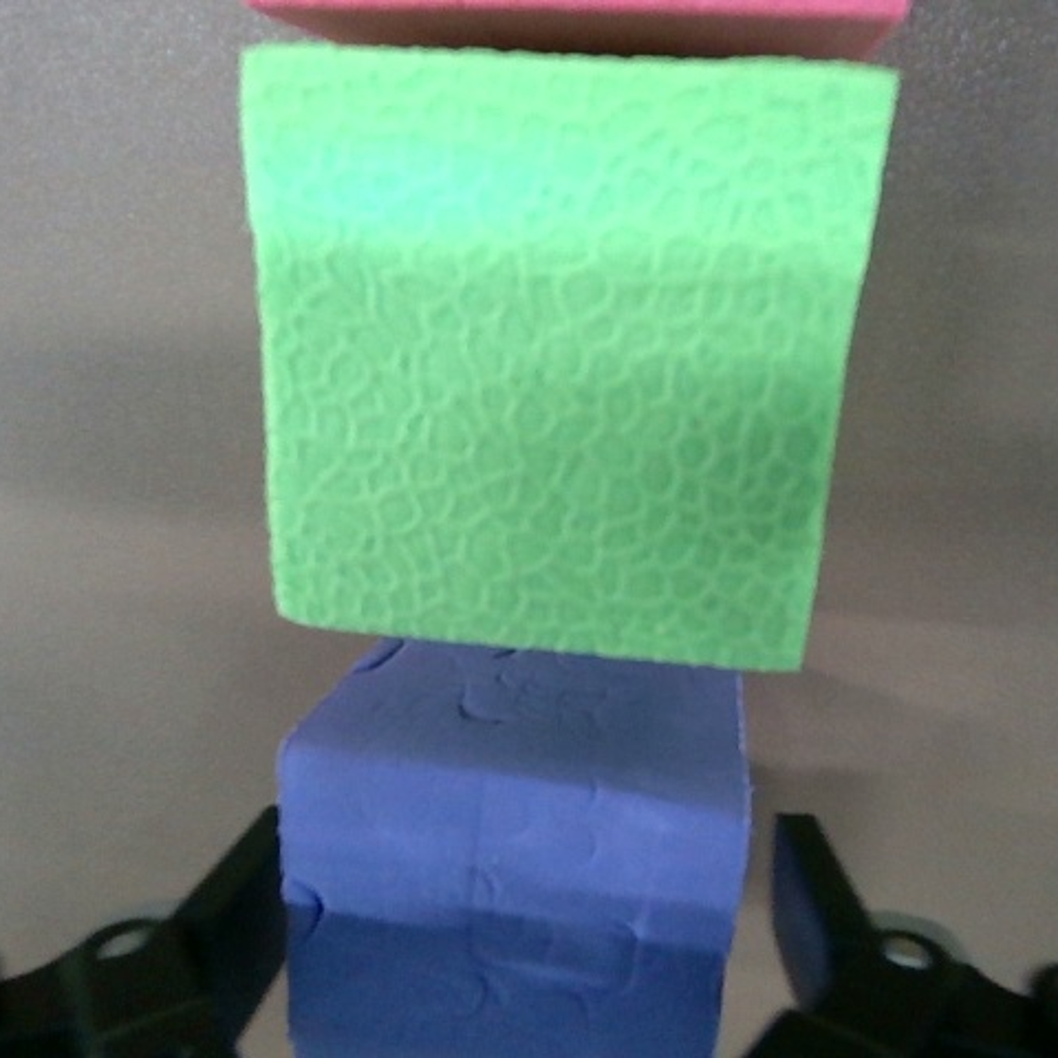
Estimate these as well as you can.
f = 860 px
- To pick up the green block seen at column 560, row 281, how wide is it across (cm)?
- roughly 6 cm
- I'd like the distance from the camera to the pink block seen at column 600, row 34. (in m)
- roughly 0.08 m
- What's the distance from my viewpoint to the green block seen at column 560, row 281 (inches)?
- roughly 3 in
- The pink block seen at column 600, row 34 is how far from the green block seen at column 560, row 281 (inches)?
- roughly 1 in
